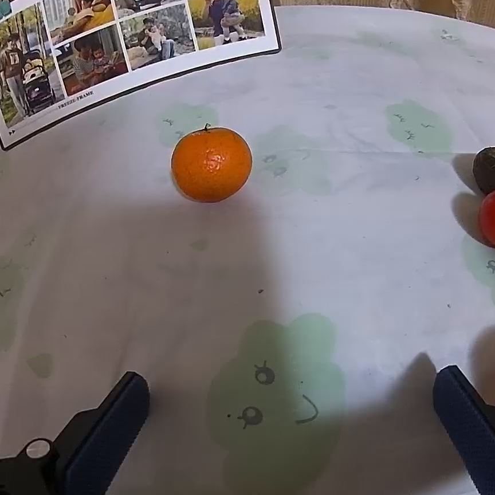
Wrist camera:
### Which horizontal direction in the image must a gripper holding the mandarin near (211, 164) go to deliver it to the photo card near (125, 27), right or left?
left

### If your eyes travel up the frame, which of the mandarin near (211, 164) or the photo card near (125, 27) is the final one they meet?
the photo card

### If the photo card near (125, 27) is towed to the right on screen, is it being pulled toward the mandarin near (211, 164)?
yes

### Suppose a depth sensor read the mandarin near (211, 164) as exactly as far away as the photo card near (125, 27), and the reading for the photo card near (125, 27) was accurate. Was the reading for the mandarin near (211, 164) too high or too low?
too high

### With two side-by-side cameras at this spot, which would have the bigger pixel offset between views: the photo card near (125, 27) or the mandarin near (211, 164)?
the mandarin

